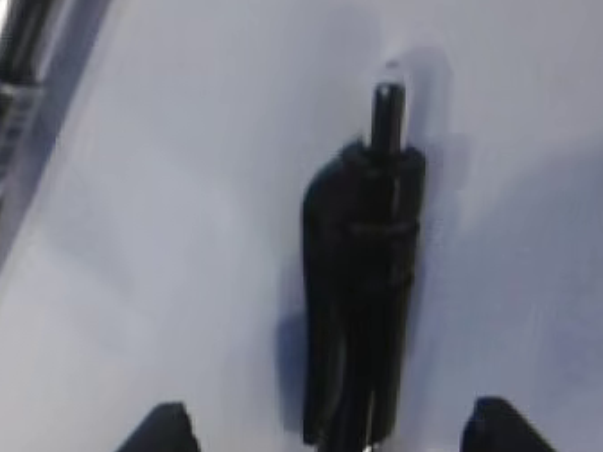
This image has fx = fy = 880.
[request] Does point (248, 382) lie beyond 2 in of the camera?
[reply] yes
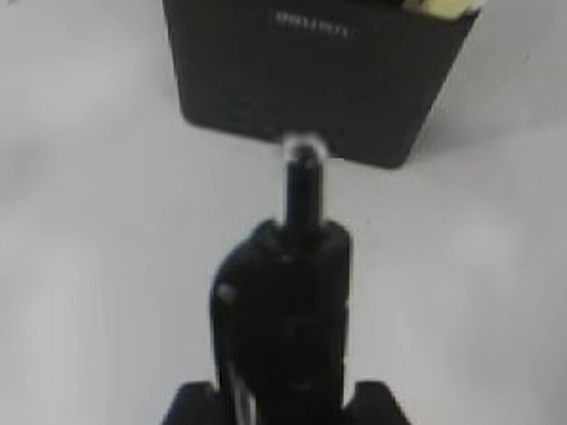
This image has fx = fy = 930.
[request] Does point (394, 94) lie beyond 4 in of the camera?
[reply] yes
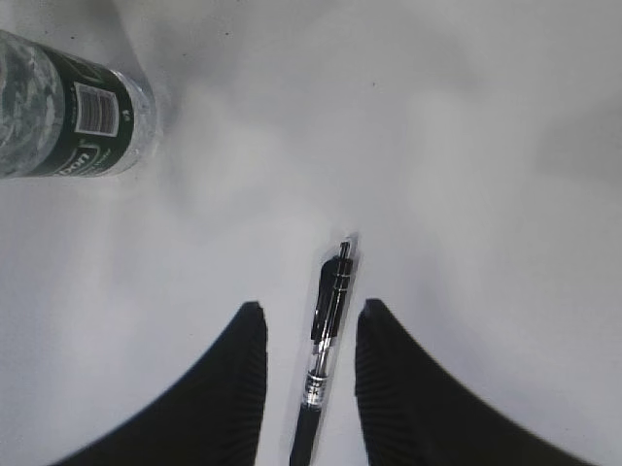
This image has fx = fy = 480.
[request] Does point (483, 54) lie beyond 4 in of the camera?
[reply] yes
